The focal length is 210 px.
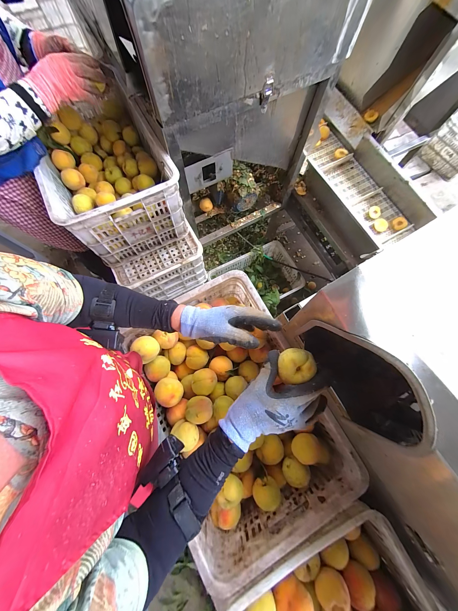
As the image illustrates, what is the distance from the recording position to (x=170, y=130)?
56.9cm

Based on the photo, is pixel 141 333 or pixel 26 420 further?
pixel 141 333

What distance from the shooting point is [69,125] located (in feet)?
2.350

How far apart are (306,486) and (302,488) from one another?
11mm

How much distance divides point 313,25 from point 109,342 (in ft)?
2.949

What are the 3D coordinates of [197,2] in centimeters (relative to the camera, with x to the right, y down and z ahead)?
(-5.9, -57.6, 40.3)

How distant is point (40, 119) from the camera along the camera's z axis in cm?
49.8

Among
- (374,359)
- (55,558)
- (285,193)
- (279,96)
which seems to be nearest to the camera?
(55,558)

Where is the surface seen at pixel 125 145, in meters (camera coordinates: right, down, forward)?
(-0.385, -0.597, 0.791)

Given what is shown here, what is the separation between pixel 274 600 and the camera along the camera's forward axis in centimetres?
44.9

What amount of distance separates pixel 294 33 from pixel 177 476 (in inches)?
39.17

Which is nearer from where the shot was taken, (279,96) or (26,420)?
(26,420)

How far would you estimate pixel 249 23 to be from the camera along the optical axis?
473 mm

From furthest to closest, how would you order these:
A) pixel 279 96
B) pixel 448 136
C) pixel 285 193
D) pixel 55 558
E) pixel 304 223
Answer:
pixel 448 136, pixel 304 223, pixel 285 193, pixel 279 96, pixel 55 558

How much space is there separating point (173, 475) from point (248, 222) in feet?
3.953

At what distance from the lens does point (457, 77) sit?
1184 mm

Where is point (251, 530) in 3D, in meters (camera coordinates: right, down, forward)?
(0.049, 0.486, 0.459)

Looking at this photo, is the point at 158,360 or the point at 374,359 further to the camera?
the point at 158,360

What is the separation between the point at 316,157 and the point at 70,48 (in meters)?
1.306

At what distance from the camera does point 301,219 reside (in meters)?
1.337

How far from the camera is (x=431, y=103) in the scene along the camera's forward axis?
1.329m

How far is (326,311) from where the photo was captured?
23.8cm

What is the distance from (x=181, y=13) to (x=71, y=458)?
0.718 meters
